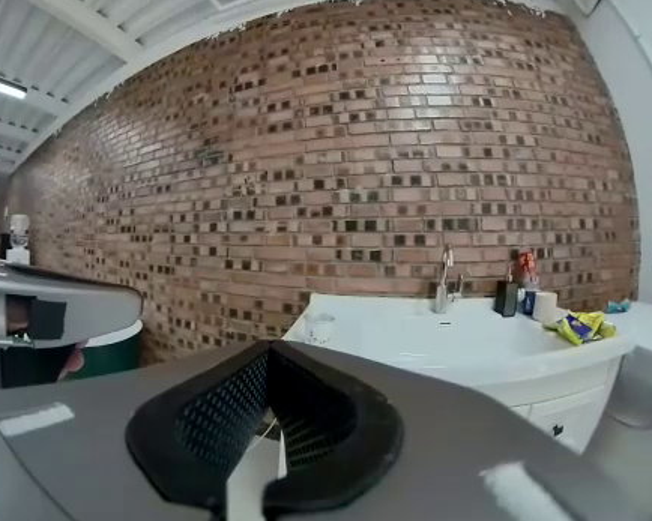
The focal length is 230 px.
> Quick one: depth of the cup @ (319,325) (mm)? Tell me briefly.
533 mm.
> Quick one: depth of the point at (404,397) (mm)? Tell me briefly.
72 mm.
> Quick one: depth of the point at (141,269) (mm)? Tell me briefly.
1114 mm.
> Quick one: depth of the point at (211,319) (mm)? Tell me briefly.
1064 mm.
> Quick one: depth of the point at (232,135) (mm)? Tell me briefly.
989 mm.
